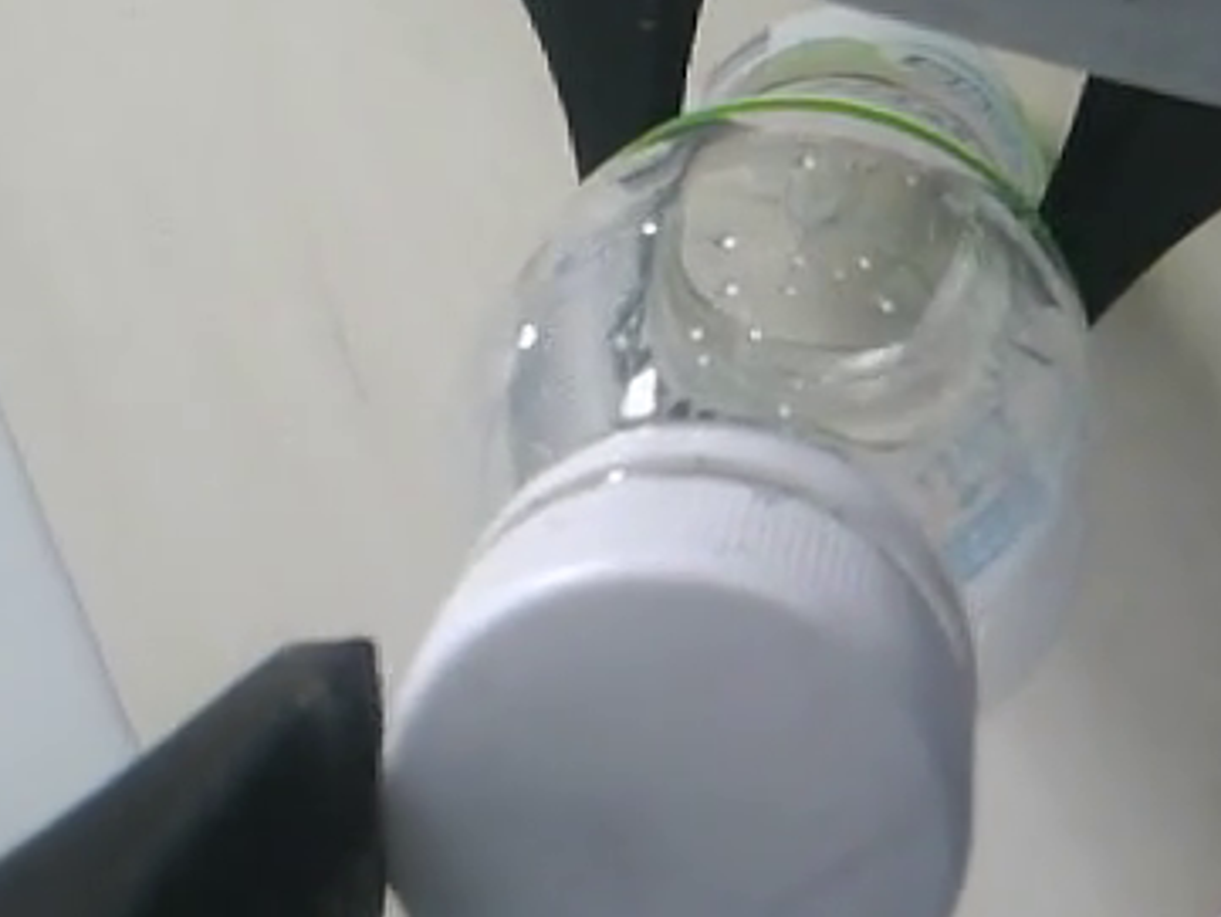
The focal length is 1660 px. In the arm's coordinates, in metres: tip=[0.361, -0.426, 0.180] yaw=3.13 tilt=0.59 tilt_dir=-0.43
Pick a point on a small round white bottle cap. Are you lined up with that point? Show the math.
Small round white bottle cap: pixel (684, 722)
Where the gripper would land: (841, 771)
Offset right in the image ≈ 0.000 m
Offset up in the image ≈ 0.009 m
Image right, in the arm's axes = (cos(yaw), sin(yaw)) = (cos(3.13), sin(3.13)) = (-1.000, 0.012)
Image up, in the arm's axes = (-sin(yaw), cos(yaw)) = (-0.012, -1.000)
Move = offset right * image right + offset up * image up = 0.000 * (-1.000, 0.012) + 0.009 * (-0.012, -1.000) = (0.000, -0.009) m
Target = tip + move = (0.361, -0.426) + (0.000, -0.009) = (0.361, -0.435) m
Distance to move = sqrt(0.000^2 + (-0.009)^2) = 0.009 m
Lined up (within 0.02 m)? 0.009 < 0.02, so yes
